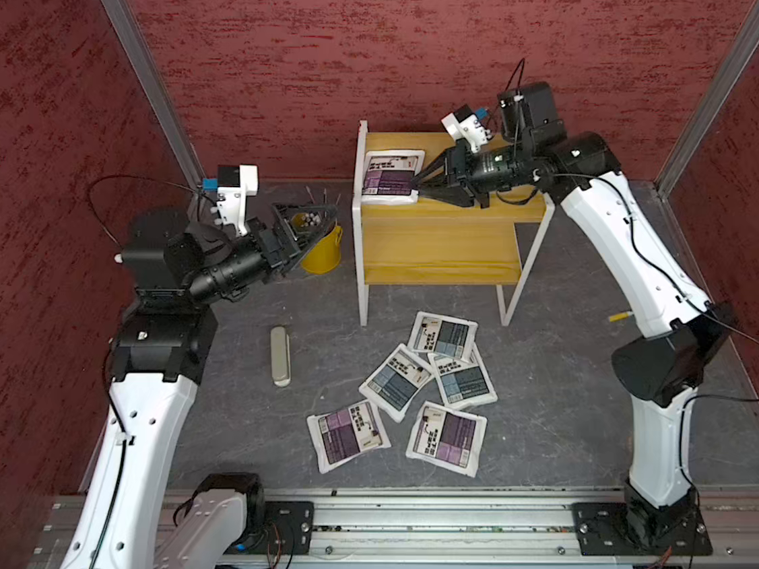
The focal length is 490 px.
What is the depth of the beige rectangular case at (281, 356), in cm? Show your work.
Opposite edges: (281, 326), (281, 387)
Physical size ≈ 11.2 cm
Size in pixels = 387 − 326 = 61 px
Depth = focal length × physical size / size in pixels = 490 × 11.2 / 61 = 90.0 cm
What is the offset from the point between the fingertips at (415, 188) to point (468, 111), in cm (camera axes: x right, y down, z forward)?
7.9, -11.4, -0.8
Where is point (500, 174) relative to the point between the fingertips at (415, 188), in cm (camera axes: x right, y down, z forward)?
11.2, -1.3, -8.4
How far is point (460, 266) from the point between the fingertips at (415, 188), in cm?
21.1
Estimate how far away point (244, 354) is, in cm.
94.0
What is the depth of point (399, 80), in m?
1.041
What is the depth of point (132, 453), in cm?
41.8
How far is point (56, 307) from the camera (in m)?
0.770
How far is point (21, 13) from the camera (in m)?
0.703
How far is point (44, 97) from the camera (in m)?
0.747
